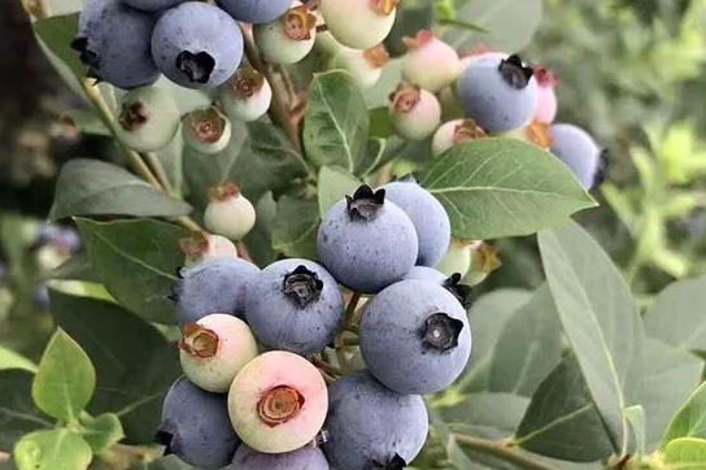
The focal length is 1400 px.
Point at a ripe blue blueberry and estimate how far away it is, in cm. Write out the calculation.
Location: (415, 336)
Endpoints: (404, 281), (427, 392)
Span in pixels = sqrt((427 - 404)**2 + (392 - 281)**2) = 113 px
True span ~ 1.6 cm
Distance = focal length * true span / span in pixels = 1400 * 1.6 / 113 = 19.8 cm
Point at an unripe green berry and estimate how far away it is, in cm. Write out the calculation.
Location: (147, 118)
Endpoints: (130, 148), (164, 90)
Span in pixels = sqrt((164 - 130)**2 + (148 - 90)**2) = 67 px
True span ~ 1.1 cm
Distance = focal length * true span / span in pixels = 1400 * 1.1 / 67 = 23.0 cm
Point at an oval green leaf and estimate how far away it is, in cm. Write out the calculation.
Location: (504, 188)
Endpoints: (422, 181), (593, 200)
Span in pixels = sqrt((593 - 422)**2 + (200 - 181)**2) = 172 px
True span ~ 2.7 cm
Distance = focal length * true span / span in pixels = 1400 * 2.7 / 172 = 22.0 cm
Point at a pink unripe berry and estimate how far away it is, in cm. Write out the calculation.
Location: (278, 403)
Endpoints: (252, 447), (303, 358)
Span in pixels = sqrt((303 - 252)**2 + (447 - 358)**2) = 103 px
True span ~ 1.4 cm
Distance = focal length * true span / span in pixels = 1400 * 1.4 / 103 = 19.0 cm
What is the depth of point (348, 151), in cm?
22.8
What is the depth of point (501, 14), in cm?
30.1
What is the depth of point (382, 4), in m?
0.219
